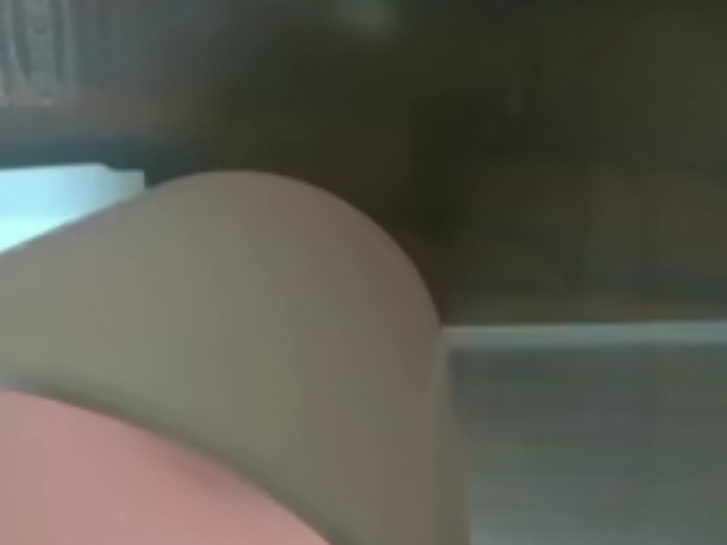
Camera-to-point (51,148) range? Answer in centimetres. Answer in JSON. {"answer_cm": 17.1}
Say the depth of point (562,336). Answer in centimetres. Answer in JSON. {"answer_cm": 16.5}
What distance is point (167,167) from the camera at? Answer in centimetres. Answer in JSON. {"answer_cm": 16.9}
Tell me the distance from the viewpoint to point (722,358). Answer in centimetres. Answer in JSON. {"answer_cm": 16.2}
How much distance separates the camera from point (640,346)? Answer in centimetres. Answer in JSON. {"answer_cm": 16.3}
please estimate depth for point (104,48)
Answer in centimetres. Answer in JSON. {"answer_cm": 16.8}
